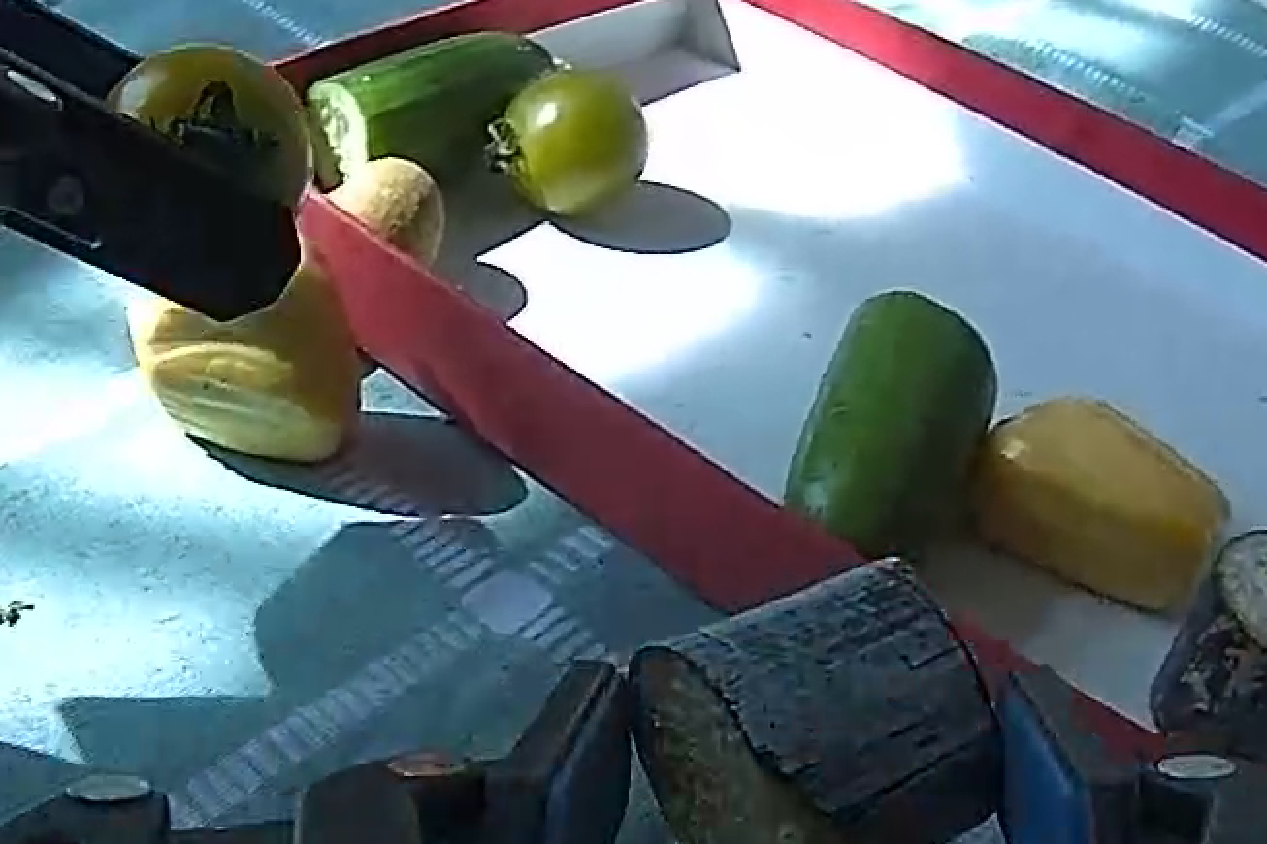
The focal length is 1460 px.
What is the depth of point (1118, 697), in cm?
25.7
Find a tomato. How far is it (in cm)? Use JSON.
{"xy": [569, 146], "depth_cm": 33.0}
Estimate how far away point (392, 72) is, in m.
0.321
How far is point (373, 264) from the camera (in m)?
0.273
